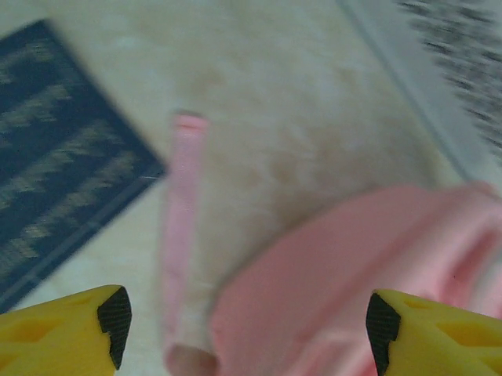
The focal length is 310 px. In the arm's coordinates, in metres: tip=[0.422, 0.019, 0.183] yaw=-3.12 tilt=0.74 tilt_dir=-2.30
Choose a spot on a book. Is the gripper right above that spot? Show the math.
Book: pixel (55, 180)
Where the gripper would land: (131, 245)
Gap right in the image: about -0.052 m
Gap up in the image: about 0.047 m
Image right, in the arm's axes = (cos(yaw), sin(yaw)) = (cos(-3.12), sin(-3.12)) = (-1.000, -0.022)
Image up, in the arm's axes = (-sin(yaw), cos(yaw)) = (0.022, -1.000)
Move = gap right * image right + gap up * image up = -0.052 * (-1.000, -0.022) + 0.047 * (0.022, -1.000) = (0.053, -0.046) m
New position = tip + move = (0.422, 0.019) + (0.053, -0.046) = (0.475, -0.027) m
Length of the move = sqrt(0.053^2 + (-0.046)^2) = 0.070 m
Lined up (within 0.02 m)? 0.070 >= 0.02, so no
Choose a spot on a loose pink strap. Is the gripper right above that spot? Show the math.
Loose pink strap: pixel (182, 236)
Where the gripper would land: (131, 245)
Gap right in the image: about 0.041 m
Gap up in the image: about 0.005 m
Image right, in the arm's axes = (cos(yaw), sin(yaw)) = (cos(-3.12), sin(-3.12)) = (-1.000, -0.022)
Image up, in the arm's axes = (-sin(yaw), cos(yaw)) = (0.022, -1.000)
Move = gap right * image right + gap up * image up = 0.041 * (-1.000, -0.022) + 0.005 * (0.022, -1.000) = (-0.041, -0.006) m
New position = tip + move = (0.422, 0.019) + (-0.041, -0.006) = (0.381, 0.013) m
Length of the move = sqrt((-0.041)^2 + (-0.006)^2) = 0.041 m
Lined up (within 0.02 m)? 0.041 >= 0.02, so no
